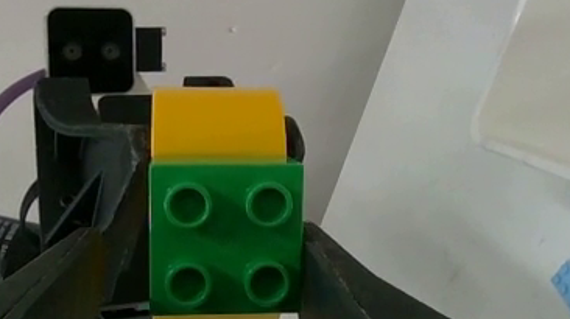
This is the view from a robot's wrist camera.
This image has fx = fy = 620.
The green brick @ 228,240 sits 2.1 cm from the gripper's fingertips.
